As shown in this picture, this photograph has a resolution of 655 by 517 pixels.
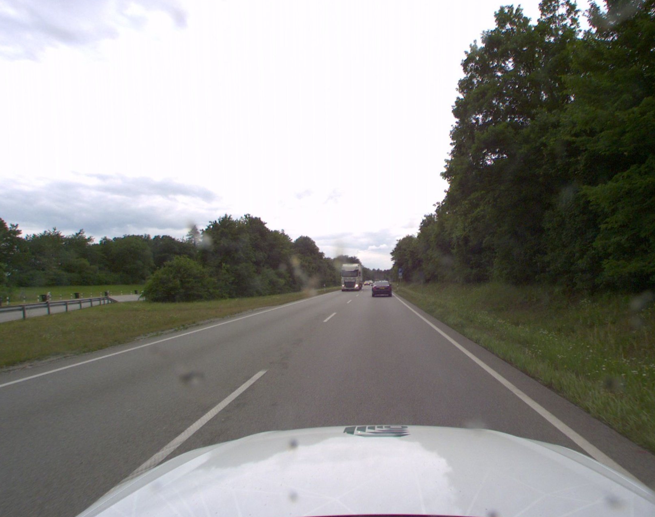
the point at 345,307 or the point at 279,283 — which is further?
the point at 279,283

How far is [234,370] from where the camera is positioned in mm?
6943

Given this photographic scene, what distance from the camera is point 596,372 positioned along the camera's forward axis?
544 cm

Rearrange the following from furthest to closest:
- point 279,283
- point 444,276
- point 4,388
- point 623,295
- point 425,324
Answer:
point 279,283 > point 444,276 > point 425,324 > point 623,295 > point 4,388

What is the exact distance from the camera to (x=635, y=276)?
9.91 meters

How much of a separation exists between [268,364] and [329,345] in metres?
2.36

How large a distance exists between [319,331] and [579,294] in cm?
924

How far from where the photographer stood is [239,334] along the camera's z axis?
11.8 m

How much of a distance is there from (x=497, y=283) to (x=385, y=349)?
17.1m

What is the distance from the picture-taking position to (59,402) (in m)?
5.43

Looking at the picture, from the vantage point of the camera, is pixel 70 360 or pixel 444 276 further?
pixel 444 276

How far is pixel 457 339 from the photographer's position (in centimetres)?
943

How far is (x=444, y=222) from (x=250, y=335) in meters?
29.0

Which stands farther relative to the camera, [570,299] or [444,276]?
[444,276]

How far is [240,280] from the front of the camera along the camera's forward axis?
52.2 meters

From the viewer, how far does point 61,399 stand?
5548mm

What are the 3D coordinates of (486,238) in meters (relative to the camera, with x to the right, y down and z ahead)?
(9.91, -1.22, 23.50)

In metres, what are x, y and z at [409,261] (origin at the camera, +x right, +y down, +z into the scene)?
(15.10, 0.60, 70.55)

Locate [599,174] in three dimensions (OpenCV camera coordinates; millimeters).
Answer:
(8448, -2581, 11446)

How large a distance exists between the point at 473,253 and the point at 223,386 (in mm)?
26194

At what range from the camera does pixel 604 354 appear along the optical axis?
20.2 feet

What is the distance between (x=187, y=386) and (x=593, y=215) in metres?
12.0

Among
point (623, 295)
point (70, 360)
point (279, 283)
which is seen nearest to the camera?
point (70, 360)
